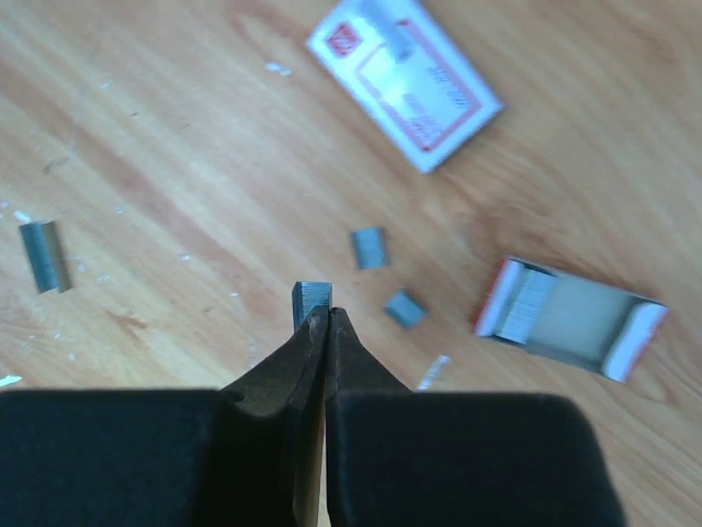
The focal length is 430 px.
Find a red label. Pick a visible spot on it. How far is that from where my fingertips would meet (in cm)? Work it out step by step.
Where the fingertips would meet: pixel (329, 316), depth ≈ 14.9 cm
Red label: pixel (344, 38), depth ≈ 16.0 cm
Ahead = object depth - fingertip depth = 16.0 - 14.9 = 1.1 cm
Right of the fingertips ≈ 0.5 cm
Down from the fingertips ≈ -10.3 cm
Distance = sqrt(ahead^2 + right^2 + down^2) = sqrt(1.1^2 + 0.5^2 + (-10.3)^2) = 10.4 cm
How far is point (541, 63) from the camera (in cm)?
16.4
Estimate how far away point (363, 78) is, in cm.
16.3
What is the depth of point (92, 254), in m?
0.215
